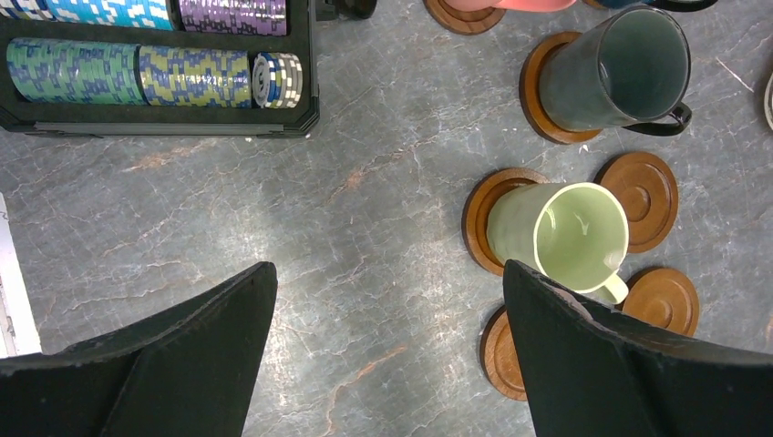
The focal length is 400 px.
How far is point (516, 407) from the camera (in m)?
0.417
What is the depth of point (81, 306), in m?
0.312
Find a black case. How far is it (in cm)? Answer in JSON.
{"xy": [36, 118], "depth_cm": 25.4}
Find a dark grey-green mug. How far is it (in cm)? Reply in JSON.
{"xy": [615, 76], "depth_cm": 38.1}
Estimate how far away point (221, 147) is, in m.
0.329
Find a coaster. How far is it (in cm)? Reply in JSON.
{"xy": [500, 182], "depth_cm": 38.0}
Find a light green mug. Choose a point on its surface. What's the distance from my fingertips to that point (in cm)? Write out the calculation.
Where the fingertips would meet: at (387, 268), depth ≈ 14.9 cm
Light green mug: at (556, 229), depth ≈ 38.2 cm
Ahead = object depth − fingertip depth = 38.2 − 14.9 = 23.3 cm
Right of the fingertips ≈ 16.1 cm
Down from the fingertips ≈ -0.9 cm
Total distance = √(ahead² + right² + down²) = √(23.3² + 16.1² + (-0.9)²) = 28.3 cm
